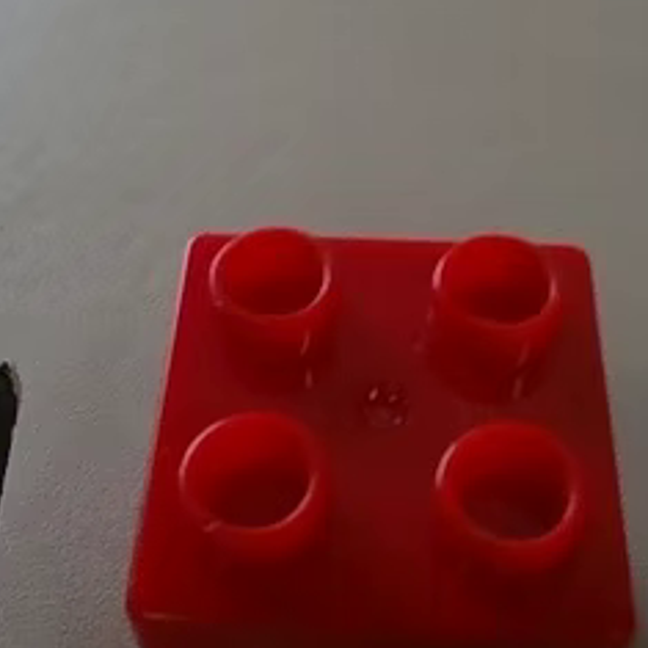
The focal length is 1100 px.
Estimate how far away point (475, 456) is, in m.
0.08
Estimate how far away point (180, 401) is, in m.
0.09
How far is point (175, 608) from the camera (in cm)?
7.9
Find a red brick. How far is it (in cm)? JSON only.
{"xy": [381, 505], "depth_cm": 8.4}
